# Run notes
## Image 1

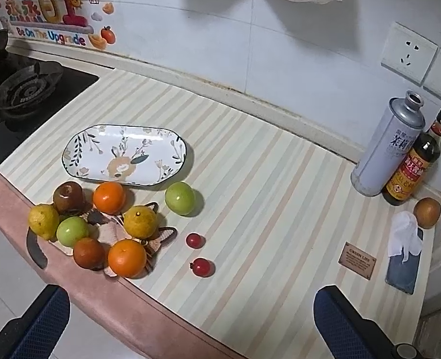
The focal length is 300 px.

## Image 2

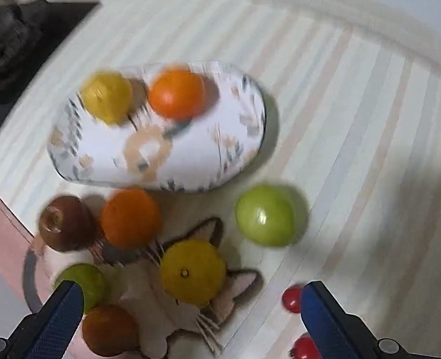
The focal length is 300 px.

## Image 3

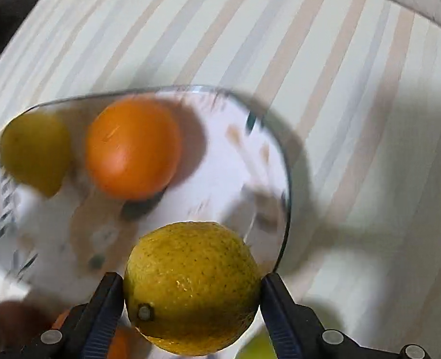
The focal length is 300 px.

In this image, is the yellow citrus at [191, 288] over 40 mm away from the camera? Yep
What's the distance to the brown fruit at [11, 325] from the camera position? Around 166 mm
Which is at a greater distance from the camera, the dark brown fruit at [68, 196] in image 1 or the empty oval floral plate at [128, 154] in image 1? The empty oval floral plate
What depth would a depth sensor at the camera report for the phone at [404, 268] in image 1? Around 481 mm
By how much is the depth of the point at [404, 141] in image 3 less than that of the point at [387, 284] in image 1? 294 mm
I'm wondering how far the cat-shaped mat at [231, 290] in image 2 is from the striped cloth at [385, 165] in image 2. Around 209 mm
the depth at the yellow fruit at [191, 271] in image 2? Around 234 mm
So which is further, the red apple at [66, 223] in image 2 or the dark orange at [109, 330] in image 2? The red apple
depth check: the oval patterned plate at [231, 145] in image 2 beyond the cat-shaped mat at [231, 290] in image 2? Yep
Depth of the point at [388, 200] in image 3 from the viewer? Around 175 mm
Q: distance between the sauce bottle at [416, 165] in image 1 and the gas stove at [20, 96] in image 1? Around 1049 mm
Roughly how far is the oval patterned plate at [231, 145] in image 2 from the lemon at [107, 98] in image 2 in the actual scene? Around 150 mm
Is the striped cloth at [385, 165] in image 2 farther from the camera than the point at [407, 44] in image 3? Yep
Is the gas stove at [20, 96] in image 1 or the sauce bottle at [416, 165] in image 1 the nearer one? The sauce bottle
